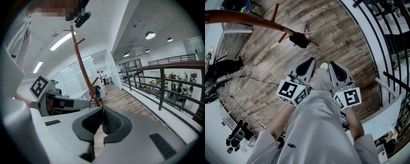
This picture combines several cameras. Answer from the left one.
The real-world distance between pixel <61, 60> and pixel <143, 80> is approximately 9.59m.
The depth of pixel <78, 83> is 2.60m.
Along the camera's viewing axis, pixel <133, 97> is 1.57m out.
